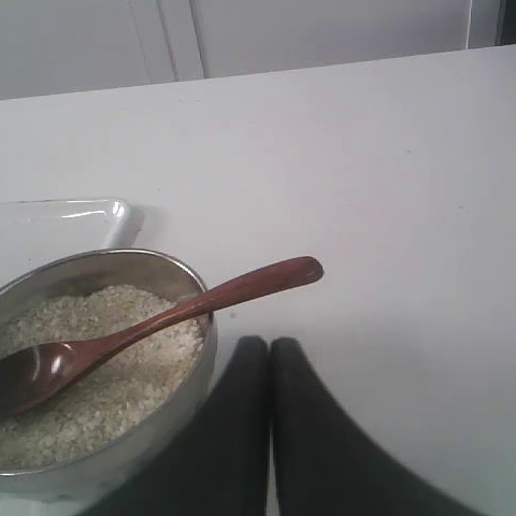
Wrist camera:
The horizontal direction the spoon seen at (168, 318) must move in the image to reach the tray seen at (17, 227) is left.
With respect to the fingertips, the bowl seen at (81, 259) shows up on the left side of the frame.
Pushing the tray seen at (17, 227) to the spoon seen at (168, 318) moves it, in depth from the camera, closer
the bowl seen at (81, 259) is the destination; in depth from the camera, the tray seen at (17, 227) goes closer
